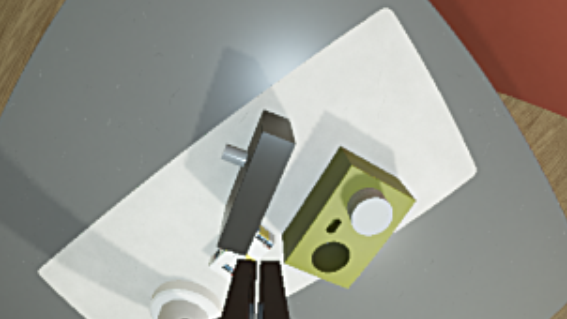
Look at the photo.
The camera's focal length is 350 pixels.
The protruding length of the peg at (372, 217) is 0.020 metres.
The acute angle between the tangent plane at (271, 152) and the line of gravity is 90°.
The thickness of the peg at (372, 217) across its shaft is 0.036 metres.
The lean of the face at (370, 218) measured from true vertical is 90°.
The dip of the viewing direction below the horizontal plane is 69°.
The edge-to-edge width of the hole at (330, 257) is 0.038 metres.
